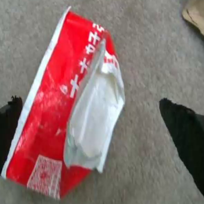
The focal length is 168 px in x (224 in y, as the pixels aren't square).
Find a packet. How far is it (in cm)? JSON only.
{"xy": [56, 117], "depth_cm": 17.6}
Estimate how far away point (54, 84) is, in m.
0.18
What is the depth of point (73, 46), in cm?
19.5
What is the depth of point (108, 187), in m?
0.18
